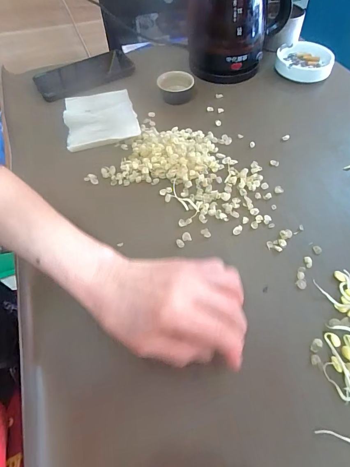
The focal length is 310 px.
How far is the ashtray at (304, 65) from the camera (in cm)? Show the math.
Opposite edges: (274, 61), (335, 61)
Real size parallel to the image plane ~ 11.1 cm
Size in pixels = 335 - 274 = 61 px
Distance = focal length * real size / size in pixels = 310 * 11.1 / 61 = 56.4 cm
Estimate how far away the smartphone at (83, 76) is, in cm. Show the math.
Opposite edges: (37, 90), (132, 61)
Real size parallel to the image plane ~ 17.4 cm
Size in pixels = sqrt((132 - 37)**2 + (90 - 61)**2) = 99 px
Distance = focal length * real size / size in pixels = 310 * 17.4 / 99 = 54.5 cm
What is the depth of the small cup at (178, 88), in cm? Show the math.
Opposite edges: (156, 83), (194, 83)
Real size parallel to the image plane ~ 6.3 cm
Size in pixels = 194 - 156 = 38 px
Distance = focal length * real size / size in pixels = 310 * 6.3 / 38 = 51.4 cm
